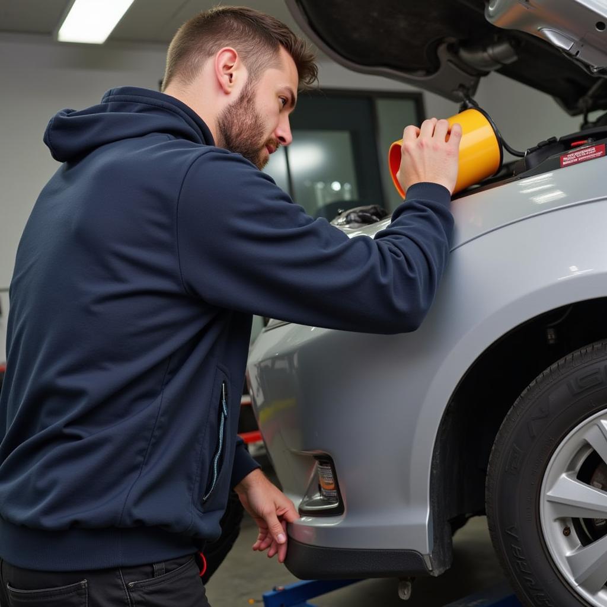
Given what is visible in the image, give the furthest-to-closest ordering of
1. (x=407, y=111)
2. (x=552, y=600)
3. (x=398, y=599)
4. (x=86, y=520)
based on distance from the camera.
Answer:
(x=407, y=111) → (x=398, y=599) → (x=552, y=600) → (x=86, y=520)

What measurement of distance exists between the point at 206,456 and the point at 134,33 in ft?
22.1

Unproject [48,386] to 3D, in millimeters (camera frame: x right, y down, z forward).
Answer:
(-408, 133, 1206)

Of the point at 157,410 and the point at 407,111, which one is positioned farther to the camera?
the point at 407,111

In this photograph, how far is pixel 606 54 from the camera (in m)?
1.50

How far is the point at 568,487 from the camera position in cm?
134

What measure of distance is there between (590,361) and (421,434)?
358 millimetres

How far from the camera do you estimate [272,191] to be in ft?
4.02

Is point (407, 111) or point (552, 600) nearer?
point (552, 600)

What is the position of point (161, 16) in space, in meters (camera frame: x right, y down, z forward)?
(-1.30, -2.62, 6.88)

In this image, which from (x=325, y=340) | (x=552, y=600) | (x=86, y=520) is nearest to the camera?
(x=86, y=520)

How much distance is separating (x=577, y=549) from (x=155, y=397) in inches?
31.4

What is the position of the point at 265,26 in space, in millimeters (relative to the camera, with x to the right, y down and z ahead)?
(-78, -571, 1555)

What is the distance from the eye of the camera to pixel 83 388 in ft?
3.87

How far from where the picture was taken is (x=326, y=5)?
6.81 feet

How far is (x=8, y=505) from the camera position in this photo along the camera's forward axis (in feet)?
4.09

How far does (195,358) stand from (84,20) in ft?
19.1

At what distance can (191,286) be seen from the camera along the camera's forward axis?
1.22 metres

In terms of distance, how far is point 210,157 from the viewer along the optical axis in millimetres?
1216

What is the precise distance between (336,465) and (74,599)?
2.12 feet

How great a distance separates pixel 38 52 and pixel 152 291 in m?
6.59

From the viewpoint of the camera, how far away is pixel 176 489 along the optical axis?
1239 millimetres
